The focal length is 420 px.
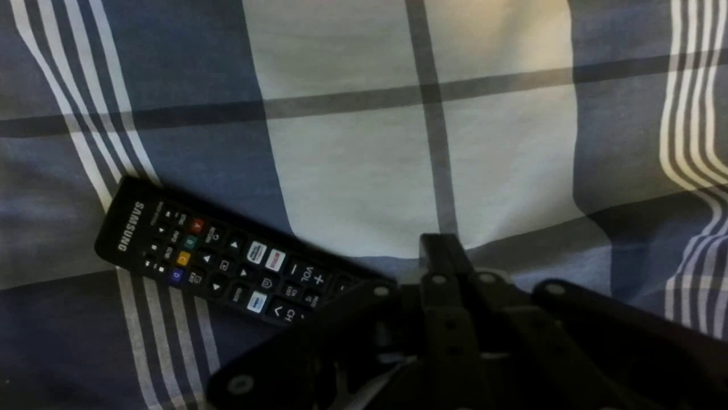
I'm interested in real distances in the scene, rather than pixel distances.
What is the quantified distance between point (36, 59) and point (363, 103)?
14.7 centimetres

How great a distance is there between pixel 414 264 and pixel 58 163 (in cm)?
18.0

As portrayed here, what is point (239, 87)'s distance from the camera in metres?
0.192

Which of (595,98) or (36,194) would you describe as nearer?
(36,194)

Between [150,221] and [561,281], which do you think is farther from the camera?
[150,221]

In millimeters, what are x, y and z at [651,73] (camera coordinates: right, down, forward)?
(155, -73, 228)

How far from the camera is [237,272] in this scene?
20.7 cm

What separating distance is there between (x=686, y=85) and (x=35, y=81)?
0.333m

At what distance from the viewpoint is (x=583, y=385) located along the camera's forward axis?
77 mm

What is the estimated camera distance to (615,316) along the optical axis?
10.8 centimetres

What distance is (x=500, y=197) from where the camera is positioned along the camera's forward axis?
0.213 m

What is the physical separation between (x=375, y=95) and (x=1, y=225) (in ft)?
0.608

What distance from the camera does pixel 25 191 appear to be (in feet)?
0.652

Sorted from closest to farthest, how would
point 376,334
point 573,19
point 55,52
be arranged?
point 376,334 → point 55,52 → point 573,19

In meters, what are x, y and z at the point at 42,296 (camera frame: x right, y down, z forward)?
(-0.154, 0.043, 0.199)

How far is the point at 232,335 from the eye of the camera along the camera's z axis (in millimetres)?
219

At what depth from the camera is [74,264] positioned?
0.672 ft

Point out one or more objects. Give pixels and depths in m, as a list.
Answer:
- Samsung remote (230,257): 0.208 m
